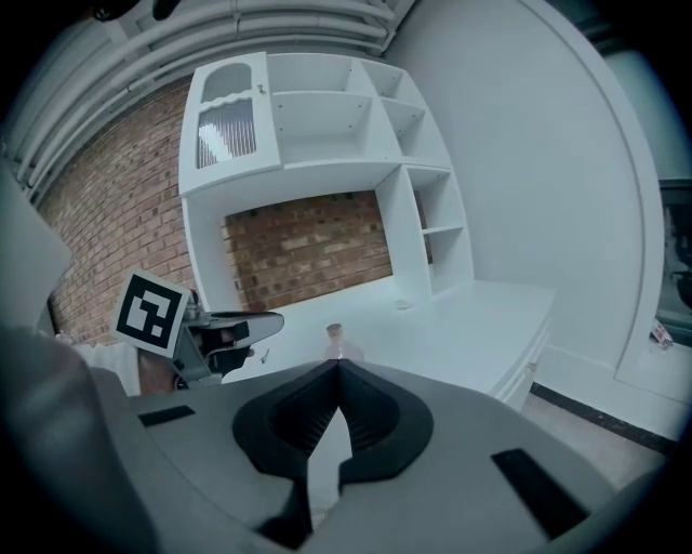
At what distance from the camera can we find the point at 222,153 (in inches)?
12.69

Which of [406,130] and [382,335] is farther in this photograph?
[406,130]

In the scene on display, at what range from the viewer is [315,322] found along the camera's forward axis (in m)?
0.603

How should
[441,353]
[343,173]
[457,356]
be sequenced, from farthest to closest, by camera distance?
[343,173], [441,353], [457,356]

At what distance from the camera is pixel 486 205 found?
50.3 cm

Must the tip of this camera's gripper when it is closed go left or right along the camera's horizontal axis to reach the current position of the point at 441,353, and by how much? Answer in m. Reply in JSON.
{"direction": "right", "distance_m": 0.204}

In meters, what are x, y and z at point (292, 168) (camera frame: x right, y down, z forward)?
(-0.150, -0.305, 0.398)

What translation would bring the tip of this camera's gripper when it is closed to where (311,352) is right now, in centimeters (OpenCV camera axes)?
(-8.5, 15.2, 31.0)

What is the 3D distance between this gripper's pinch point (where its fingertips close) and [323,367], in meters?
0.015

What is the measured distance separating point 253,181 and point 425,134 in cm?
77.2

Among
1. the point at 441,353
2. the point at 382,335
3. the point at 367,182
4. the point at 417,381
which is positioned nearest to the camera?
the point at 417,381

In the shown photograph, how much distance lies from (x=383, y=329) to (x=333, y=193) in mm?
582

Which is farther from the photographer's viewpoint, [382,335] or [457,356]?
[382,335]

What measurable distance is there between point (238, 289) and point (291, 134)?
0.738 meters

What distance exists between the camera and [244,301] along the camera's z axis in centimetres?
66.1

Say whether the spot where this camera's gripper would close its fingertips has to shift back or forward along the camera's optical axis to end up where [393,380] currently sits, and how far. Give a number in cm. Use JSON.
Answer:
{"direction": "back", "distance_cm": 3.1}

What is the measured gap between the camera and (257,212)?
645mm

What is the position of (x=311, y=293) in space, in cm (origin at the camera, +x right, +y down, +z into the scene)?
(-15.7, 7.9, 74.3)

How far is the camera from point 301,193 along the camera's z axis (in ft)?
1.920

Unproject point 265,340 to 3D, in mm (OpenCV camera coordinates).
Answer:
(-286, 226, 525)

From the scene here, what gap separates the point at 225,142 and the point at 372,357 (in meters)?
0.691

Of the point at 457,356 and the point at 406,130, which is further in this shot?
the point at 406,130

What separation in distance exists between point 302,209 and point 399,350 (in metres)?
0.672

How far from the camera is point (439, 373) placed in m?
0.241

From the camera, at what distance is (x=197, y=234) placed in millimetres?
367

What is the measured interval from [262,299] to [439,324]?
69.0 cm

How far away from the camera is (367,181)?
606 millimetres
